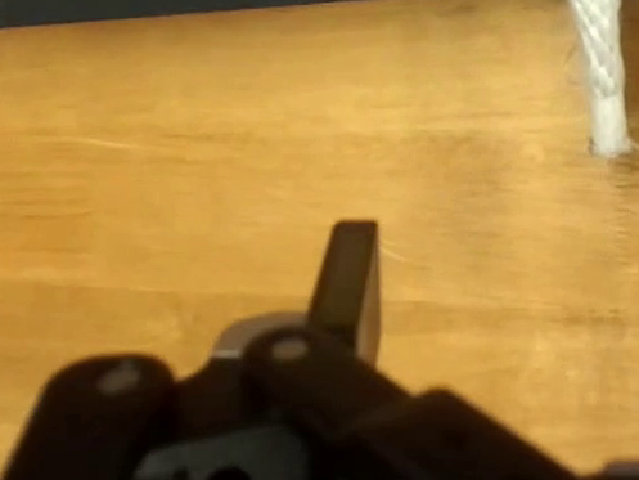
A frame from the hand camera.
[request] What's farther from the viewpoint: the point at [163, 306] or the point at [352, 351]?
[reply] The point at [163, 306] lies farther out.
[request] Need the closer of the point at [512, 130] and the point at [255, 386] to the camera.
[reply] It looks like the point at [255, 386] is nearer.
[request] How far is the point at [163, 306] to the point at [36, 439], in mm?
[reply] 376 millimeters
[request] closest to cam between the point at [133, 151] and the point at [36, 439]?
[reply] That's the point at [36, 439].
